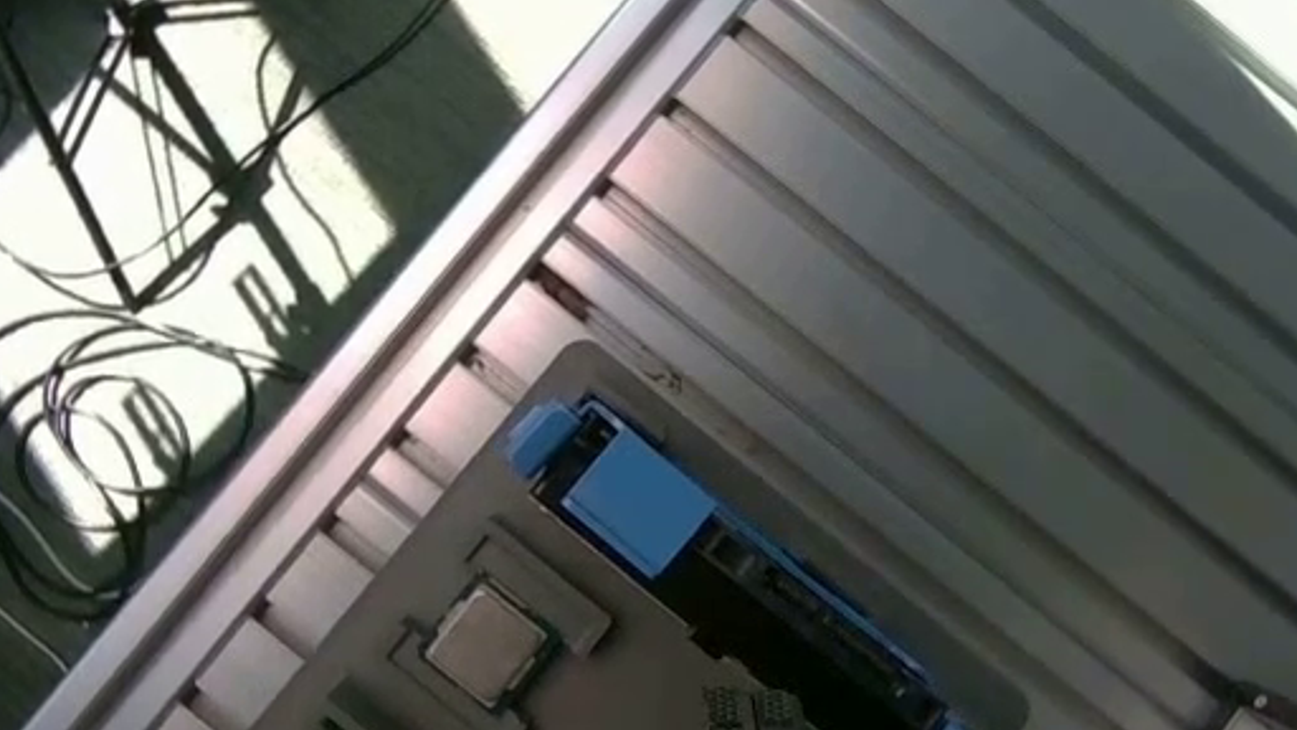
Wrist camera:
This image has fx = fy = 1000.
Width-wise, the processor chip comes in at 3.4 centimeters.
